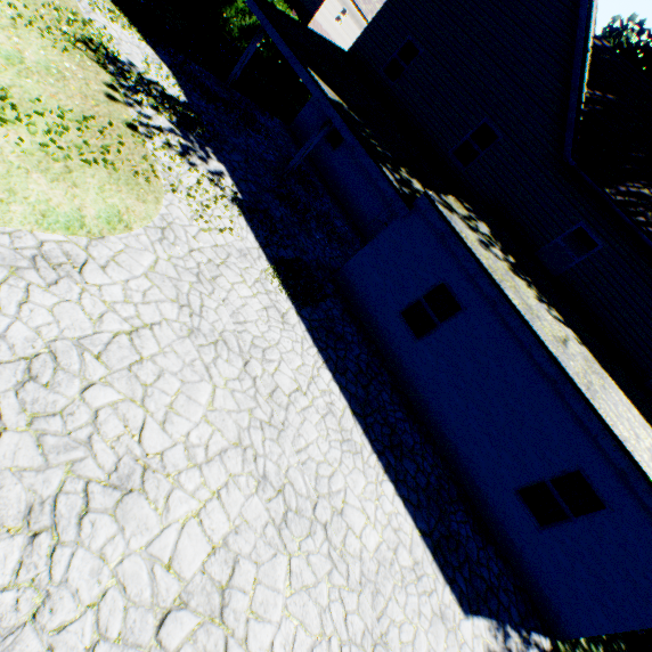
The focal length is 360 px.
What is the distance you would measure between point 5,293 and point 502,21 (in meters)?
16.7

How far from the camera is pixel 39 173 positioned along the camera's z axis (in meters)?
5.36

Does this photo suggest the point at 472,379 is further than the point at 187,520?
Yes

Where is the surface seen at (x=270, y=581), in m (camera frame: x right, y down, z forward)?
(-0.67, 3.07, 4.35)

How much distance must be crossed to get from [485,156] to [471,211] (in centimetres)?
397

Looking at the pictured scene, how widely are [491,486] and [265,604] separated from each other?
6.64 m

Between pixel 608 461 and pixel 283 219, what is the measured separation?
976cm

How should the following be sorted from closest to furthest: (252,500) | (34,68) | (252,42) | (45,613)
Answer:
1. (45,613)
2. (252,500)
3. (34,68)
4. (252,42)

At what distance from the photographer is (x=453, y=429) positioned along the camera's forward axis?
366 inches

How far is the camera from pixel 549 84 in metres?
12.2

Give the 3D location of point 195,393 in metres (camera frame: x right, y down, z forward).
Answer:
(-1.86, 0.96, 5.11)

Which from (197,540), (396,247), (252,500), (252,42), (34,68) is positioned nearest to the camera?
(197,540)

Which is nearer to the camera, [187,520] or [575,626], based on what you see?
[187,520]

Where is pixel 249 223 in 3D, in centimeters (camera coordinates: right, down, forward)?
(-196, -258, 918)

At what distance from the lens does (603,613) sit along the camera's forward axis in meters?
7.74

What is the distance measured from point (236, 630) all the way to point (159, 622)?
862mm

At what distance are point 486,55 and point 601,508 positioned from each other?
47.7 feet

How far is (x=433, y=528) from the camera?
7305 mm

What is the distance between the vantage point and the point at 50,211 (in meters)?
5.12

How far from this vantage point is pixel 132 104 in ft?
27.9

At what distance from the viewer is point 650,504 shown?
7253 millimetres

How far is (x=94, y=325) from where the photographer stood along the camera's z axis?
4596 millimetres

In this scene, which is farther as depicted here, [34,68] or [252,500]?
[34,68]
